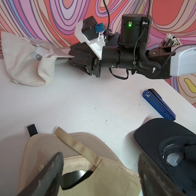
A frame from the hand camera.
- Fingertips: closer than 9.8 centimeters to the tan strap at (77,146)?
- No.
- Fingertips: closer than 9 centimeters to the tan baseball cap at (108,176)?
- No.
